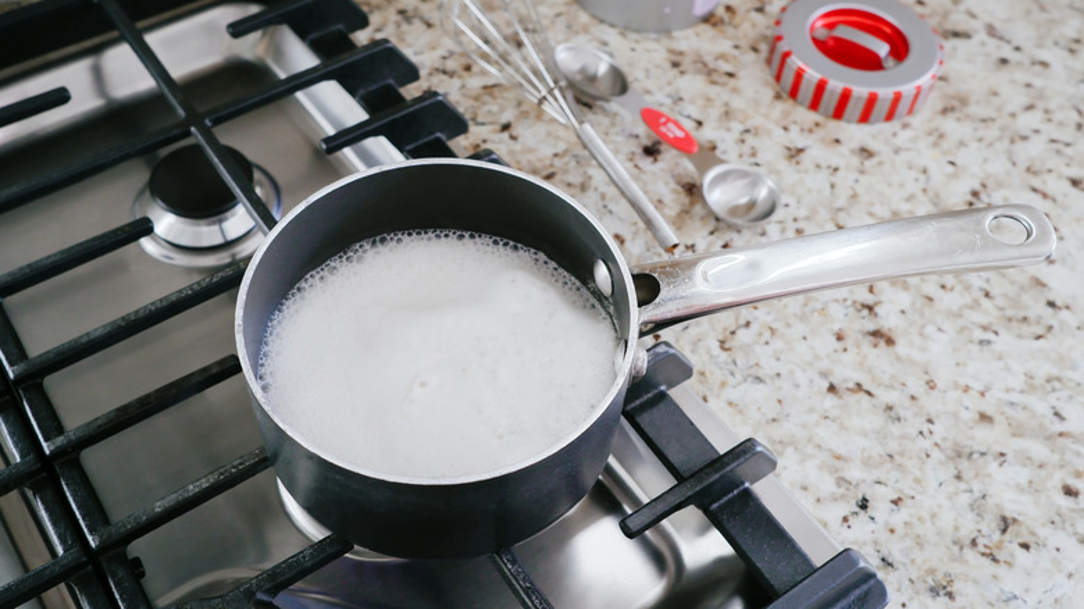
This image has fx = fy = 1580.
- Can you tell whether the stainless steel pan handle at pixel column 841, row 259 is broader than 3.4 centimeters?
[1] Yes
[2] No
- [2]
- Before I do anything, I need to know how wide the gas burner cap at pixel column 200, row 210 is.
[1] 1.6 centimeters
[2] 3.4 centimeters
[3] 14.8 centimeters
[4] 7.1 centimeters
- [4]
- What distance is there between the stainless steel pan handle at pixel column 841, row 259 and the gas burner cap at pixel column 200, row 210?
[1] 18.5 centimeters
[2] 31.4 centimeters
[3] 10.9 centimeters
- [2]
